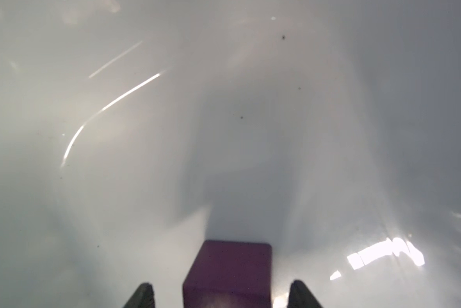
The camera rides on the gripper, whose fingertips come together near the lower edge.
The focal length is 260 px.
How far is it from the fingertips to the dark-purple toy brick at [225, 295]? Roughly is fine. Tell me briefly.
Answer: Estimated at 2 centimetres.
